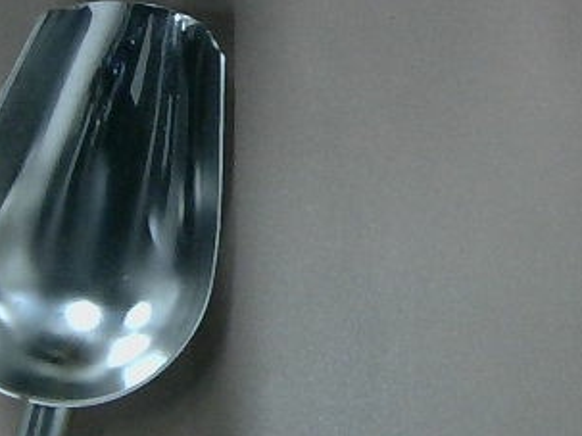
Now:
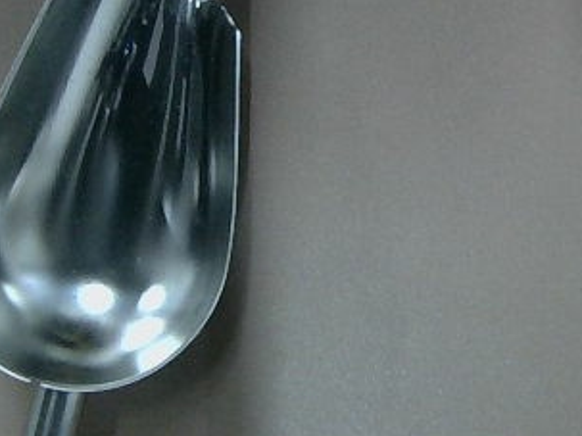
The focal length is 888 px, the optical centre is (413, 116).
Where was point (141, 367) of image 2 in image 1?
[126, 383]
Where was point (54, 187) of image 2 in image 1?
[43, 206]
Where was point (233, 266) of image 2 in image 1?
[217, 283]
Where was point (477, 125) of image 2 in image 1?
[455, 145]
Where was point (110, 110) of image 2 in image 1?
[97, 131]
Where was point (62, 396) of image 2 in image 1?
[49, 411]
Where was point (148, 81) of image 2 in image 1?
[135, 102]
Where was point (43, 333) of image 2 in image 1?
[30, 349]
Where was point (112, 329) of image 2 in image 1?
[99, 345]
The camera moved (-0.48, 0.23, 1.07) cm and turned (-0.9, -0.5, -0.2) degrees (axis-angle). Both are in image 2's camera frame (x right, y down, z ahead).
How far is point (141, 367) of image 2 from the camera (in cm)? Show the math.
Match in image 1: (126, 383)
Lens distortion: small
Corrected for the turn = (126, 383) rotated by (0.9, 0.5, 0.2) degrees = (135, 366)
Disparity in x = 135 - 141 = -6 px, too small to triangulate
Depth by eye ≈ 30.7 cm
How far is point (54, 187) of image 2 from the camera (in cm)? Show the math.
Match in image 1: (43, 206)
Lens distortion: small
Corrected for the turn = (43, 206) rotated by (0.9, 0.5, 0.2) degrees = (52, 190)
Disparity in y = 190 - 187 = 3 px, too small to triangulate
Depth by eye ≈ 31.6 cm
